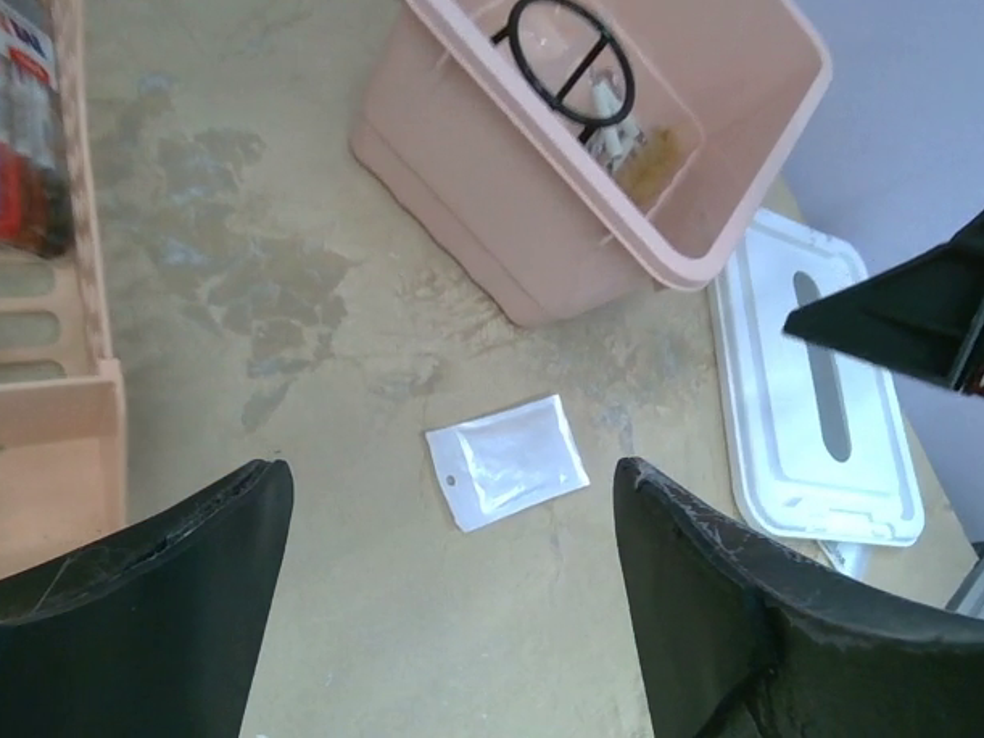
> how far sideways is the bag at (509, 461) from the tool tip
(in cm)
Right by 2.2cm
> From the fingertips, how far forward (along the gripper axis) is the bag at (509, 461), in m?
0.149m
